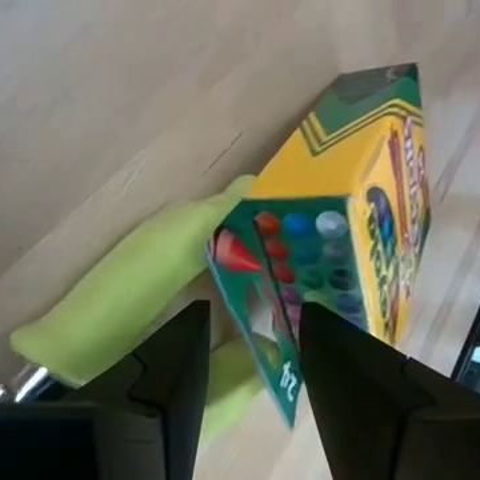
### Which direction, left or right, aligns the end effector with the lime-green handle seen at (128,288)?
left

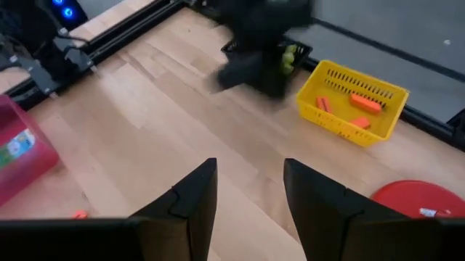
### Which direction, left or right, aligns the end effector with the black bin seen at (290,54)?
right

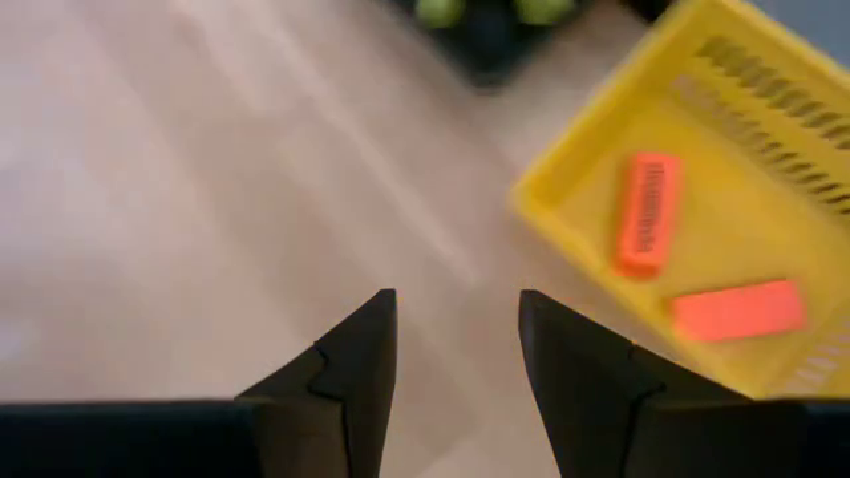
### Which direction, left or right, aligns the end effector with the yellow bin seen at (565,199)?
right

